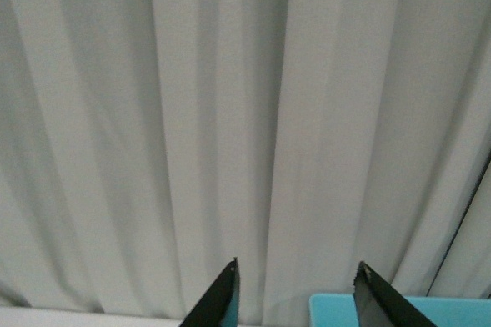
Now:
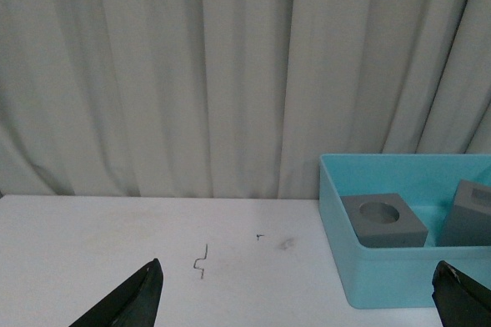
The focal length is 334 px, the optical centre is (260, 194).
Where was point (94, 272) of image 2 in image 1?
out of view
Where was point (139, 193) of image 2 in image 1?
[103, 311]
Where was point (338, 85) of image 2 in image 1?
[332, 223]
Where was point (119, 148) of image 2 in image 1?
[77, 268]
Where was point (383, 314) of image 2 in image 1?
out of view
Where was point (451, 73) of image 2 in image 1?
[475, 216]
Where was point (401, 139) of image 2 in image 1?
[411, 279]
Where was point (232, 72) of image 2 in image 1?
[203, 205]
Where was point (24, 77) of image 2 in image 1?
out of view
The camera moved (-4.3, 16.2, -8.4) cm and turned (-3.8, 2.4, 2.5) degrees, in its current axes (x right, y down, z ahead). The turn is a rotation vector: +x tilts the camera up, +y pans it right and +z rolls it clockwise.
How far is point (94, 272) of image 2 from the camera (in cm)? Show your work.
In image 1: out of view, so can't triangulate
Depth: about 45.1 cm
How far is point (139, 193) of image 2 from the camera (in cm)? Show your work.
In image 1: (103, 311)
Lens distortion: small
Without the rotation = (103, 311) rotated by (3.8, -2.4, -2.5) degrees = (94, 296)
Shift in y = 296 - 193 = 103 px
Pixels from centre = 296 - 194 = 102 px
Depth = (focal length * move down - pixels from centre * move ahead) / shift = (334 * 16.2 - 102 * (-8.4)) / 103 = (5410.8 - (-856.8)) / 103 = 6267.6 / 103 = 60.9 cm
